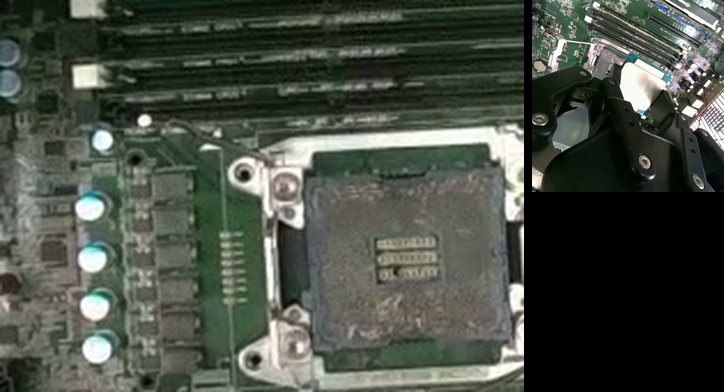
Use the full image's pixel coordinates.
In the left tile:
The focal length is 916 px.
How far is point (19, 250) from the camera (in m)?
0.272
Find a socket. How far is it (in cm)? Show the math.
Location: (400, 259)
Edge pixels: (311, 270), (506, 260)
Span in pixels = √((506 - 311)² + (270 - 260)²) = 195 px
Actual span ≈ 5.8 cm
Depth = focal length · actual span / span in pixels = 916 · 5.8 / 195 = 27.2 cm
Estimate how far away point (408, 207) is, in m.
0.271
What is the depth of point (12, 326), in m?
0.270
